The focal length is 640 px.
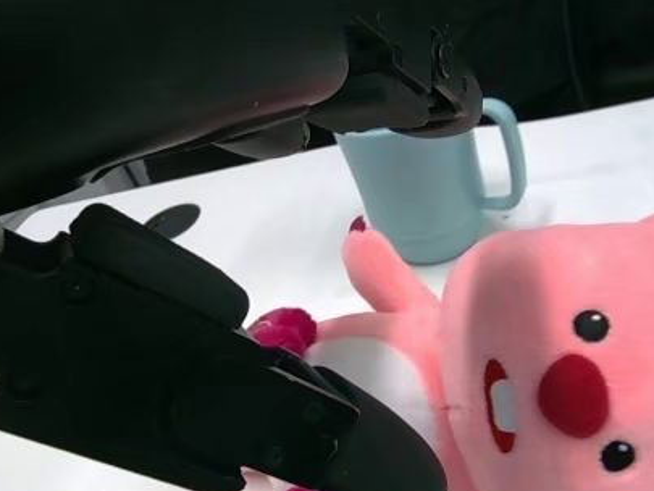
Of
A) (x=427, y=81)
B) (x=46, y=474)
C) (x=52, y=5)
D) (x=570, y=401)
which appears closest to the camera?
(x=52, y=5)

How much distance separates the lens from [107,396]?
0.319 ft

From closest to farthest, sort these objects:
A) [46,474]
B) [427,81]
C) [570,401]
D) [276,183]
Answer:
[427,81], [570,401], [46,474], [276,183]

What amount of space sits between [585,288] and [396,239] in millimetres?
199

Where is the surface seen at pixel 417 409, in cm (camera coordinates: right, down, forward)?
(2.8, 5.1, 19.6)

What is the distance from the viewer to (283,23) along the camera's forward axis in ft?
0.262

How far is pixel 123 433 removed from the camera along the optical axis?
0.322 ft

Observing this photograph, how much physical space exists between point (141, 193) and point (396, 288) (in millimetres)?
446

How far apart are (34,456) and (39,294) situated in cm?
32.1

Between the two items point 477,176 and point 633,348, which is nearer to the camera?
point 633,348

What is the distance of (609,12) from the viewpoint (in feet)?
2.458

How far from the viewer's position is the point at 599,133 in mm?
457

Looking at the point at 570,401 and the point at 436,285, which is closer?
the point at 570,401

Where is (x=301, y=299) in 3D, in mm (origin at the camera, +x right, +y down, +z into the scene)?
(-16, 34, 405)

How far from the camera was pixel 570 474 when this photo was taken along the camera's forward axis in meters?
0.179

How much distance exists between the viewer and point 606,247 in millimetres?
200

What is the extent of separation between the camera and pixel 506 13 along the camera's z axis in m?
0.797

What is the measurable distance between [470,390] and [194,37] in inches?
5.82

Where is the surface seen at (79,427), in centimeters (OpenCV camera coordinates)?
(-3.6, 2.7, 9.5)

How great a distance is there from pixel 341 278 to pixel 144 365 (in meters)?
0.313

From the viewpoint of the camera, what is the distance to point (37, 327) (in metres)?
0.092

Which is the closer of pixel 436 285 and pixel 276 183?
pixel 436 285

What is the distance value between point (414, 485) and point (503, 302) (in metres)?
0.082
